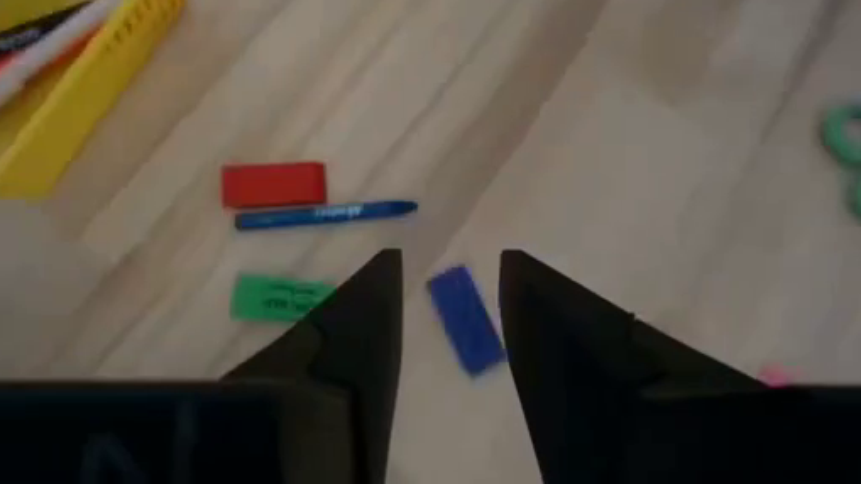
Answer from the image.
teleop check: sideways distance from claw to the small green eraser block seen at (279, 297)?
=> It's 2.8 inches to the left.
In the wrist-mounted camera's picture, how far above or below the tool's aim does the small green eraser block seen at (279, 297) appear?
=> You need 3.2 inches down.
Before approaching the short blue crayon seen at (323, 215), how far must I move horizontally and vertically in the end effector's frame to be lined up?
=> It's 2.0 inches to the left and 2.0 inches down in the gripper's frame.
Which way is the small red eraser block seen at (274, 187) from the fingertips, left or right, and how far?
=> Just about 3.0 inches to the left.
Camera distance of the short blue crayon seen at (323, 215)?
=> 10.5 inches from the camera.
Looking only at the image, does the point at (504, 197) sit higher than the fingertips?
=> Yes.
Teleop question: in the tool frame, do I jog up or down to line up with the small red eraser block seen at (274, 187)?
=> Move the gripper down.
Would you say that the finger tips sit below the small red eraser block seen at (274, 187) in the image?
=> Yes.
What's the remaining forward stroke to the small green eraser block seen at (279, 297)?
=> 4.9 inches forward.
